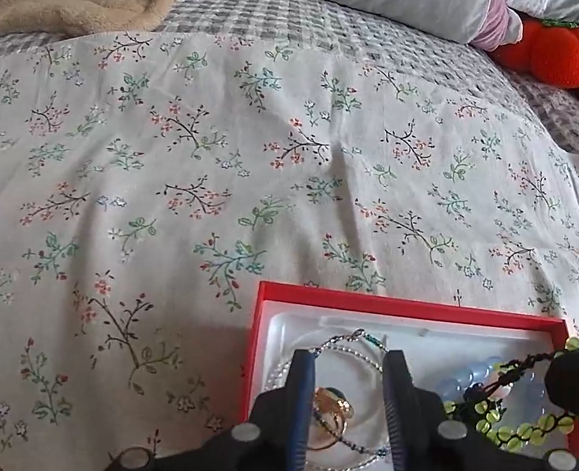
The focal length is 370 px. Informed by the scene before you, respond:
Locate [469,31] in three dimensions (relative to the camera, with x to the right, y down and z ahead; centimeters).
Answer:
(29.6, -36.9, 51.9)

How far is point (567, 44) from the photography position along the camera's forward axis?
1.645ft

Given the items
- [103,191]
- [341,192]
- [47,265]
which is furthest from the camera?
[341,192]

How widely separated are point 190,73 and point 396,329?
29.8 cm

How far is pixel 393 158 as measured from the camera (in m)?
0.340

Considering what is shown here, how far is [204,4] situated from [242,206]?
0.361 m

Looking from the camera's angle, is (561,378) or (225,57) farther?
(225,57)

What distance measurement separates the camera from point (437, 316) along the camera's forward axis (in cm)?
17.4

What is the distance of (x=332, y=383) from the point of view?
0.163 metres

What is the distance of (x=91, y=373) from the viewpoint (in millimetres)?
168

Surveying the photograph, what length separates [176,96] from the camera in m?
0.326

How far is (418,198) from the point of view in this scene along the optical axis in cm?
31.1

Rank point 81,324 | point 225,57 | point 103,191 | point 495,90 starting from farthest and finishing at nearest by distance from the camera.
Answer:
point 495,90 > point 225,57 > point 103,191 > point 81,324

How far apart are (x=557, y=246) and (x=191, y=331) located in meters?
0.349

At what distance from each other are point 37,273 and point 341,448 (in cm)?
21.1

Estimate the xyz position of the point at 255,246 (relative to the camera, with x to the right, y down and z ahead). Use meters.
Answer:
(-0.022, 0.007, 0.243)

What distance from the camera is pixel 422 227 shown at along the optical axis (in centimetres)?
27.4

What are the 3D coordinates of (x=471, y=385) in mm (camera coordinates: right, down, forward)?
(90, 75, 158)

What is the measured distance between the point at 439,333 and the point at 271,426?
4.97 inches

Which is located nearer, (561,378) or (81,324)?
(561,378)

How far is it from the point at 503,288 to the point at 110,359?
27.5 centimetres

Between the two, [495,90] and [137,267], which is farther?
[495,90]

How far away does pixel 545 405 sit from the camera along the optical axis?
0.149 metres
